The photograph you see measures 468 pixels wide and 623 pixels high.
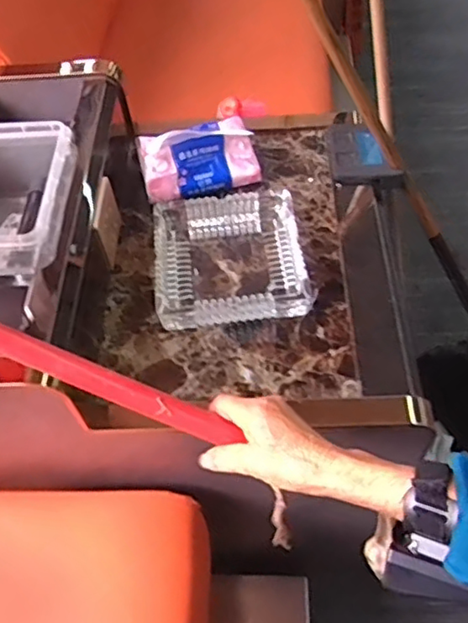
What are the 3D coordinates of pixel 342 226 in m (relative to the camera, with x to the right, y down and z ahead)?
(0.136, -0.108, 0.755)

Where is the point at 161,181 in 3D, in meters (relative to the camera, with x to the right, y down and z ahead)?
(-0.093, -0.168, 0.767)

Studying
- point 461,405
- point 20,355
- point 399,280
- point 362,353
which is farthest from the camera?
point 399,280

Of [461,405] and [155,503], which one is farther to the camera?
[461,405]

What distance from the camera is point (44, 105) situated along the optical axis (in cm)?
80.7

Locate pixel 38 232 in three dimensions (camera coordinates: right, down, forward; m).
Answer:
(-0.205, -0.084, 0.628)

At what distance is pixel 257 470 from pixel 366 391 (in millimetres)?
217

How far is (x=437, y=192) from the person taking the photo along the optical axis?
1761mm

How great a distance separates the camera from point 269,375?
2.163 feet

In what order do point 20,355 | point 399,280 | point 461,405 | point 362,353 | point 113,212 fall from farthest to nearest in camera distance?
point 399,280
point 461,405
point 113,212
point 362,353
point 20,355

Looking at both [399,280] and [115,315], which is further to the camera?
[399,280]

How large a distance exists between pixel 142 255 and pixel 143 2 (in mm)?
880

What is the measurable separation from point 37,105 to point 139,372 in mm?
410

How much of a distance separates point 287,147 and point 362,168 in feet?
0.388

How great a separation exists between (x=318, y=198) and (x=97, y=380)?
434 mm

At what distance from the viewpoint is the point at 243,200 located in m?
0.749

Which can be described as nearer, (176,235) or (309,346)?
(309,346)

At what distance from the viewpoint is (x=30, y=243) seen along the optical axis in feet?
2.056

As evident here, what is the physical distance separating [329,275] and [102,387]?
0.348m

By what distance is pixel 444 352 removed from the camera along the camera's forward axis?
1152 mm

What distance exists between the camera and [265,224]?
756 millimetres

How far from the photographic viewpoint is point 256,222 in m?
0.759

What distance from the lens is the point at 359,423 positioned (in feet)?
2.111
